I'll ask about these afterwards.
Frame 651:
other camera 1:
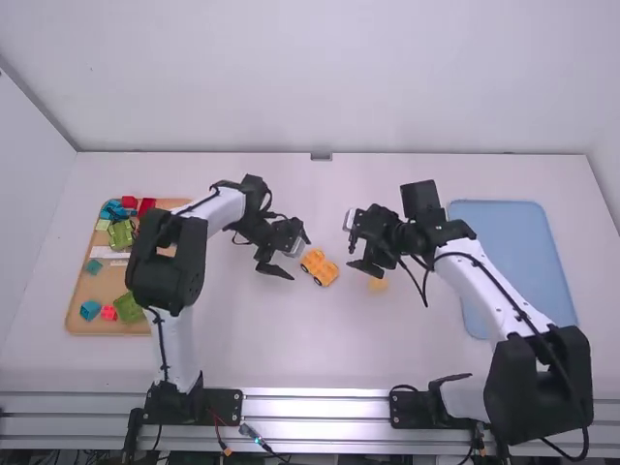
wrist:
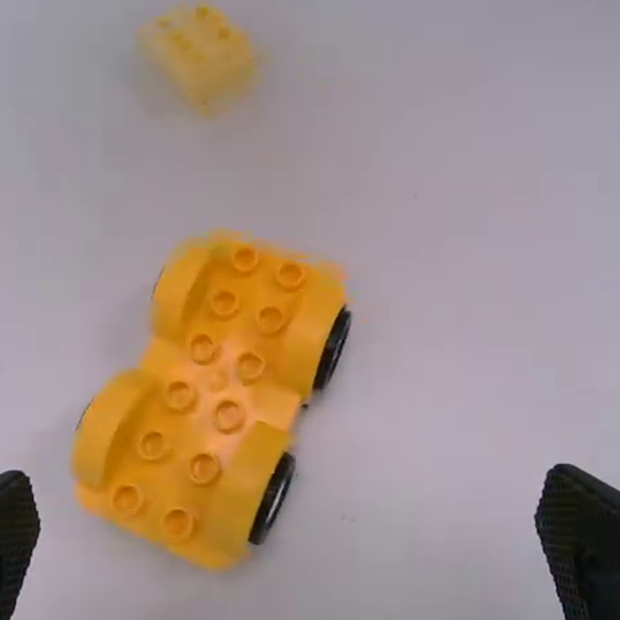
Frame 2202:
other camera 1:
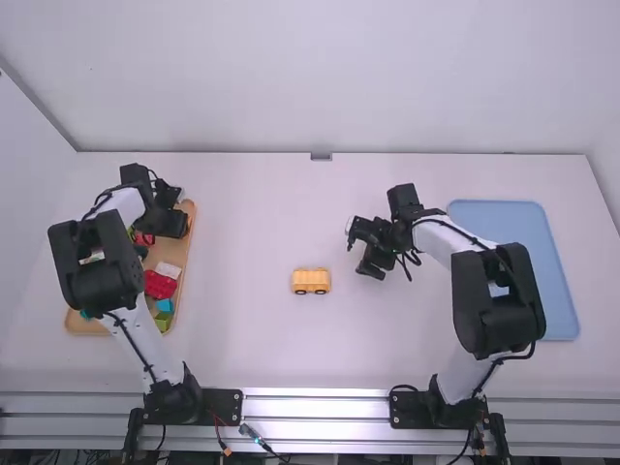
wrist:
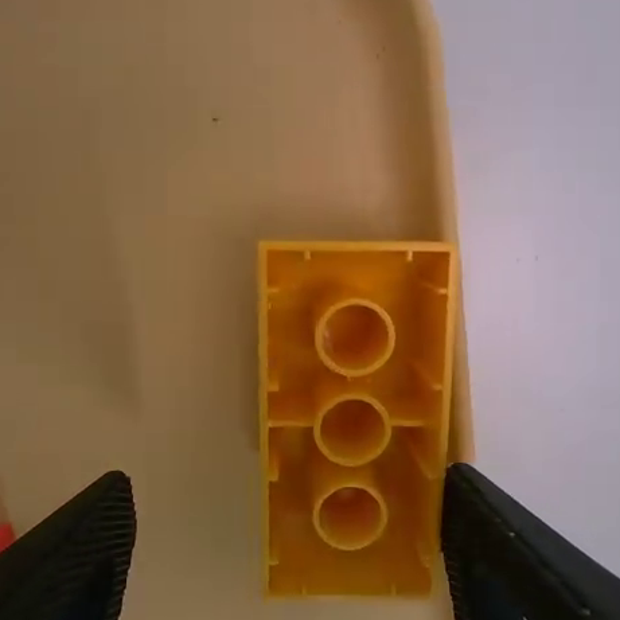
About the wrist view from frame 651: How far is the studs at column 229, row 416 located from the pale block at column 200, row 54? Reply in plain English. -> The distance is about 0.149 m.
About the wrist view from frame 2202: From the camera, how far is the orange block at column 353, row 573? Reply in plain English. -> 0.095 m, roughly.
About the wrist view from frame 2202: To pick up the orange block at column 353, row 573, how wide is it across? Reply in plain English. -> 0.032 m wide.
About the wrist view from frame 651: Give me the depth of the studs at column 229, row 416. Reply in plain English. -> Depth: 0.156 m.
